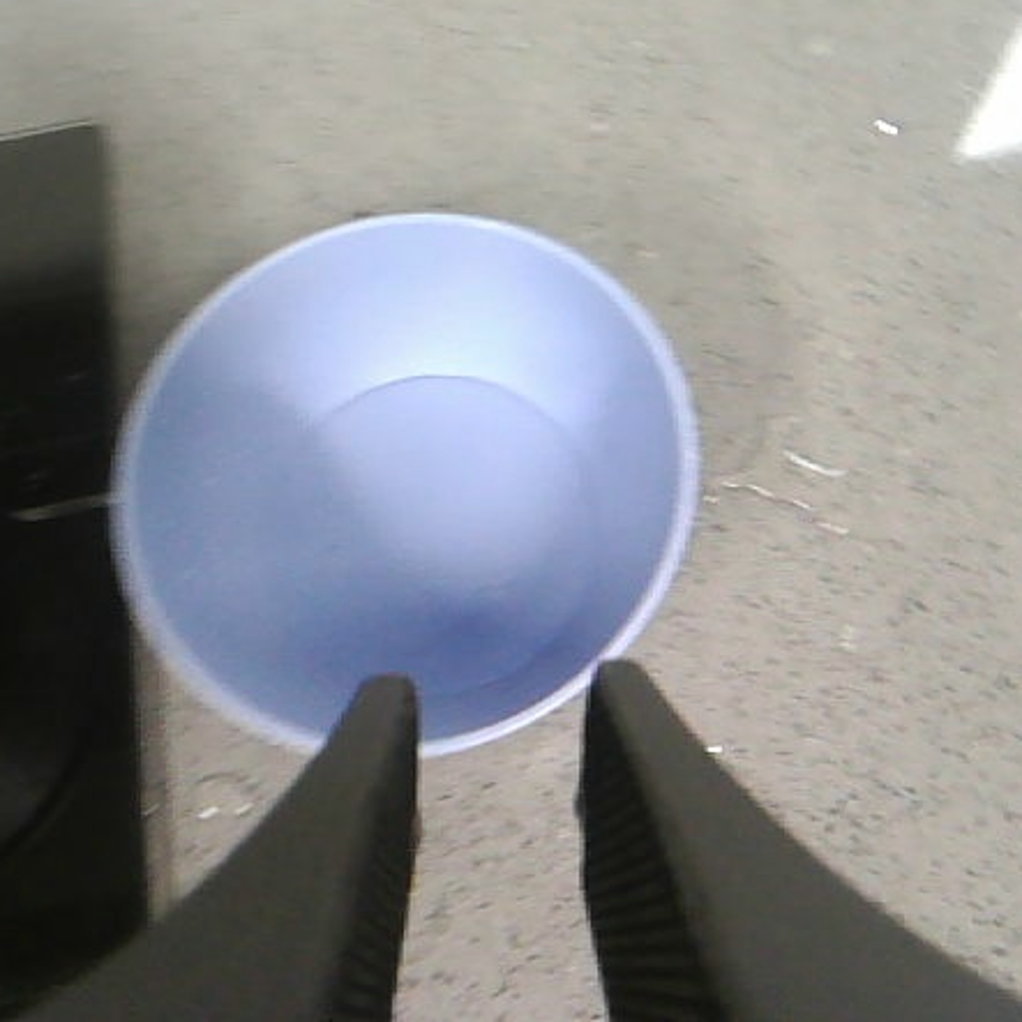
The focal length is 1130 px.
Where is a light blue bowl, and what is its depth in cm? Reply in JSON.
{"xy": [409, 455], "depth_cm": 36.4}
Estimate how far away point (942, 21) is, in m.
0.43
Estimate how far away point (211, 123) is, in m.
0.43
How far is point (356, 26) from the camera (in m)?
0.44
